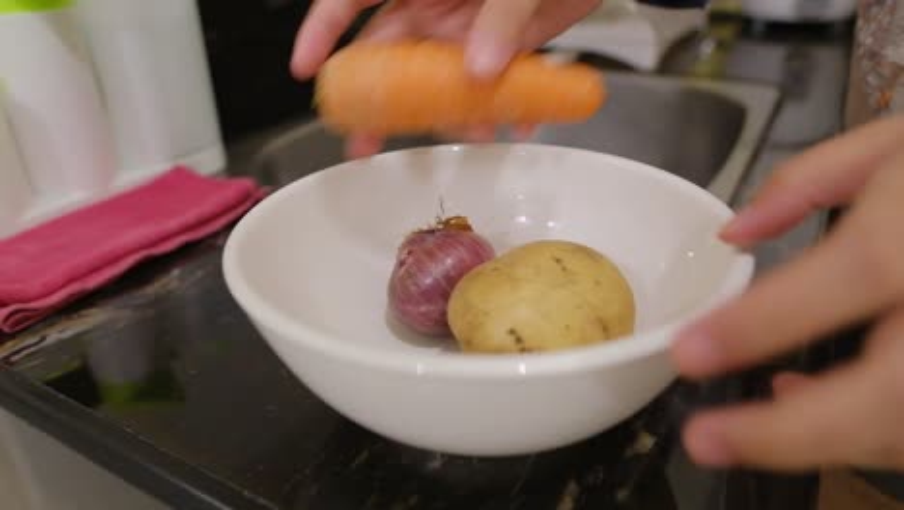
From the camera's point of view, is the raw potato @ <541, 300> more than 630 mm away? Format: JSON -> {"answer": false}
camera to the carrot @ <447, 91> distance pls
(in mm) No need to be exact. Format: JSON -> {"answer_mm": 542}
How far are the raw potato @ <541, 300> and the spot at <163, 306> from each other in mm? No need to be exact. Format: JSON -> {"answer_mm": 239}
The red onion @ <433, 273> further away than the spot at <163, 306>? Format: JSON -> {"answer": false}
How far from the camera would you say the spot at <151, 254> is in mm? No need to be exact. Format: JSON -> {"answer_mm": 666}
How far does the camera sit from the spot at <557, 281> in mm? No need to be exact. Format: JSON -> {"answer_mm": 490}
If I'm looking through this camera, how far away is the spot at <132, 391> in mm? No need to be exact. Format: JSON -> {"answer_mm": 552}
